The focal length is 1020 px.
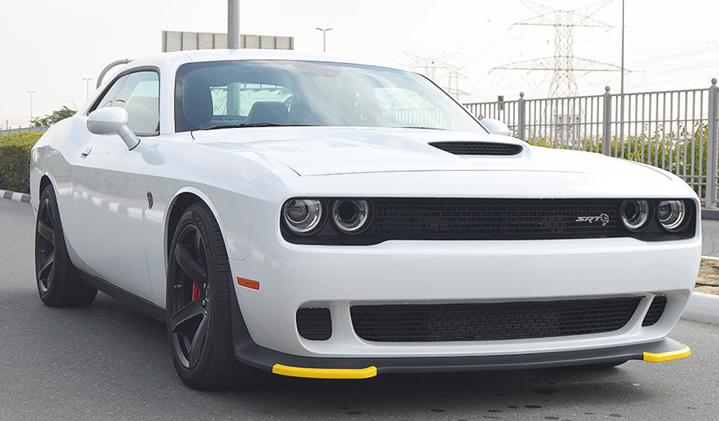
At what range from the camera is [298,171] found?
3549 millimetres

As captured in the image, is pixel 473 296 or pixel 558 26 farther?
pixel 558 26

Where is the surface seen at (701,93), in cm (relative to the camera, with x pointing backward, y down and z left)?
(-1413, -162, -474)

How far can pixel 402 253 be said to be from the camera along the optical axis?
3.45 metres

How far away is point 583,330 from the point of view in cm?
385

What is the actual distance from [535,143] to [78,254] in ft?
38.4

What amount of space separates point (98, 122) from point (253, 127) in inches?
28.2

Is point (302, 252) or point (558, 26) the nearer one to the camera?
point (302, 252)

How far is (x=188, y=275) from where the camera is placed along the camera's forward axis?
13.3 feet

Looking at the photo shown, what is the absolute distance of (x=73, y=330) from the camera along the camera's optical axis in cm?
549

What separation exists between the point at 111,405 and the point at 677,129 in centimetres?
1199

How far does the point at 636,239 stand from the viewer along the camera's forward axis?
12.7 ft

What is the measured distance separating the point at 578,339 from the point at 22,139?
20252 mm

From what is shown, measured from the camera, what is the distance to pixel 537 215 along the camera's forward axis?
3662 millimetres

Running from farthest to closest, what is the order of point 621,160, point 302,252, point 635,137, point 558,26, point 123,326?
1. point 558,26
2. point 635,137
3. point 123,326
4. point 621,160
5. point 302,252

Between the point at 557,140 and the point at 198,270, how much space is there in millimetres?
12851

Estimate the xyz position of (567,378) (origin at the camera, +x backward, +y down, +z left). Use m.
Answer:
(-4.40, 0.72, -0.90)

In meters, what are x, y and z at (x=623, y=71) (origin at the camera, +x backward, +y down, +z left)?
(-56.31, -7.65, -14.54)

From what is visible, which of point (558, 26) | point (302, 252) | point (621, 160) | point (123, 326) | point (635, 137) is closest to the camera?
point (302, 252)

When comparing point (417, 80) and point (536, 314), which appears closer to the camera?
point (536, 314)

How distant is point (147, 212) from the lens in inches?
177

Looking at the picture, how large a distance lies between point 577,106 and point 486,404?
500 inches

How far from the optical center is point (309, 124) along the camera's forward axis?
479 cm
